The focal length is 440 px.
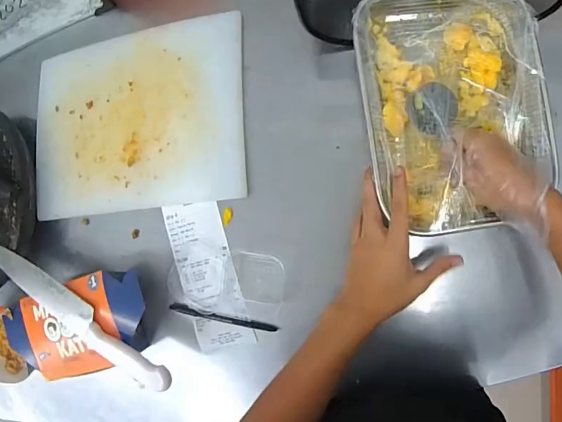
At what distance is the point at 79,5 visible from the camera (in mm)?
566

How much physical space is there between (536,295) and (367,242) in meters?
0.254

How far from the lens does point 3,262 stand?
55.0 cm

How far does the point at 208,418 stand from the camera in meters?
0.570

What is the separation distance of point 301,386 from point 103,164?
0.394 metres

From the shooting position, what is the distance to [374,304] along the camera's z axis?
437 millimetres

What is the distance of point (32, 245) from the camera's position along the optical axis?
618mm

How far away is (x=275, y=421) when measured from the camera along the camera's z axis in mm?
389

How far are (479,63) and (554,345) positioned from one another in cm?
38.9

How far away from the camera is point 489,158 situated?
16.03 inches

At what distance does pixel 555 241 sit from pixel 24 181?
672mm

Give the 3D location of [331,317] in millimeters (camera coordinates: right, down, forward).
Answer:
(50, 111, 447)

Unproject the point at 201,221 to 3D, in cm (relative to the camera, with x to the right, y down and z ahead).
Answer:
(-10.4, 1.3, 56.5)

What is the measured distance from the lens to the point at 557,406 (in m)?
1.117

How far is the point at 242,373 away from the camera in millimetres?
560

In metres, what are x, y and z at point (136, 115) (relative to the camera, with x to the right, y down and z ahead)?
(-0.201, -0.127, 0.569)

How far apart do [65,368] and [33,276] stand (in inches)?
5.18
